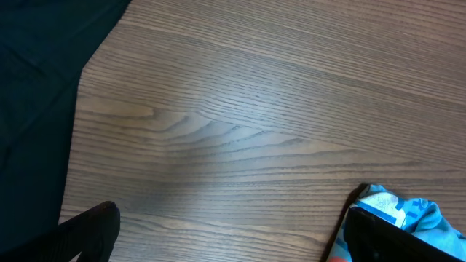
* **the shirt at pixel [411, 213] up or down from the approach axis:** down
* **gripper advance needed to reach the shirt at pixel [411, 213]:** 15 centimeters
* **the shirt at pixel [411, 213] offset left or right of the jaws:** right 23 centimeters
